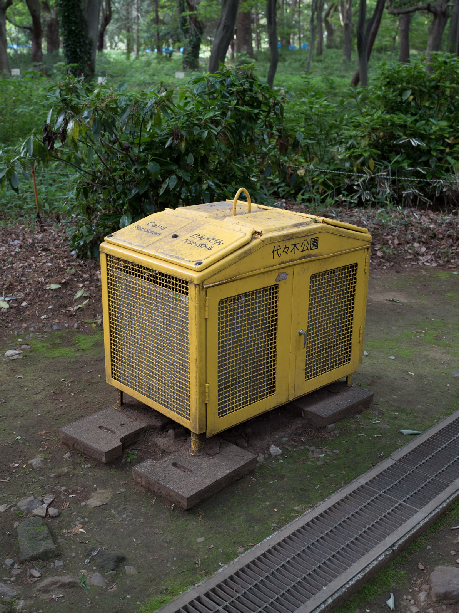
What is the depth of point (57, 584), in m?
2.652
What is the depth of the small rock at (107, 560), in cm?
279.9
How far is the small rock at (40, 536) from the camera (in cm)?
288.5
